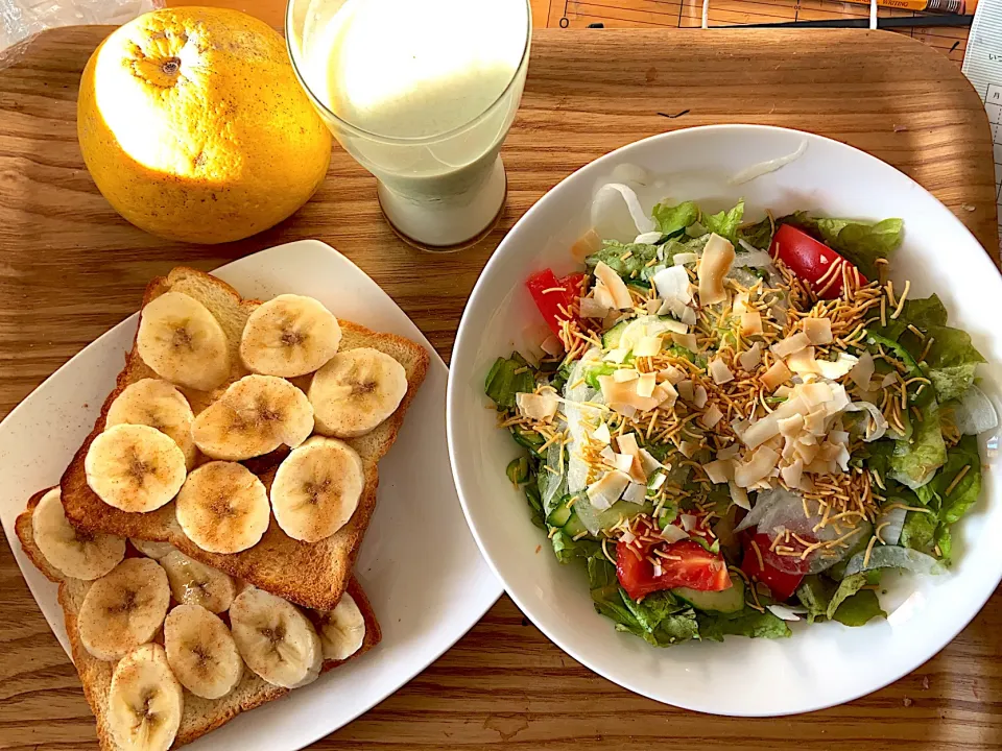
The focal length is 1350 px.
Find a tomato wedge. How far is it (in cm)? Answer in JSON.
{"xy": [671, 570], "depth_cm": 48.9}
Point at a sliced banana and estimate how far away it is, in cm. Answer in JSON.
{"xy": [254, 419], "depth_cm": 54.8}
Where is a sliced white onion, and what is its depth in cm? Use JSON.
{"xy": [895, 560], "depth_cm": 49.9}
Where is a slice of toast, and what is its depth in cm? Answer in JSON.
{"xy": [276, 549], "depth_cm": 55.4}
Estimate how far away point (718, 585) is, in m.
0.487
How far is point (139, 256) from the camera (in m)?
0.580
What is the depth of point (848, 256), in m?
0.520
